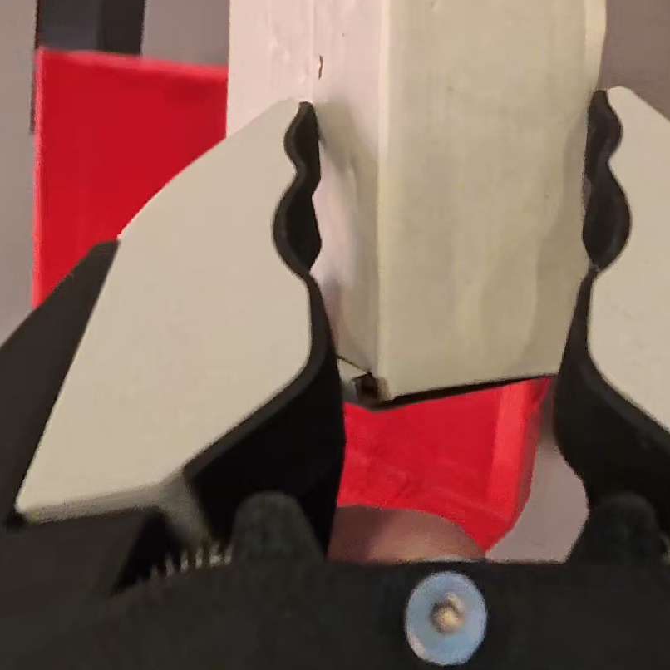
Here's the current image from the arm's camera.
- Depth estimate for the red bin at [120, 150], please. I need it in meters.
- 0.438 meters
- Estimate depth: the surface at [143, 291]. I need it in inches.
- 3.5 inches
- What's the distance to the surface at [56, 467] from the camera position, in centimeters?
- 7.4 centimeters
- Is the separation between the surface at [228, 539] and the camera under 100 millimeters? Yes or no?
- Yes
